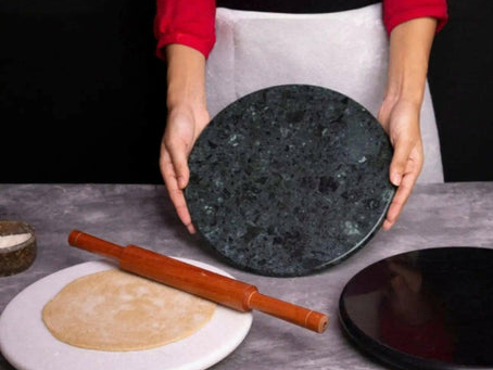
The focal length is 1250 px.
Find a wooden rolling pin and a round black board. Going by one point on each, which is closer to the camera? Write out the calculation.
Wooden rolling pin: at (199, 281), depth ≈ 137.2 cm
Round black board: at (289, 180), depth ≈ 153.3 cm
Comparison: 137.2 < 153.3
Closer: wooden rolling pin
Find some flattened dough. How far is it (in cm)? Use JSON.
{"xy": [123, 311], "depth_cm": 137.1}
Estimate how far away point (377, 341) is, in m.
1.293
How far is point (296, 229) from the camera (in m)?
1.499
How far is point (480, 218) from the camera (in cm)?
162.2
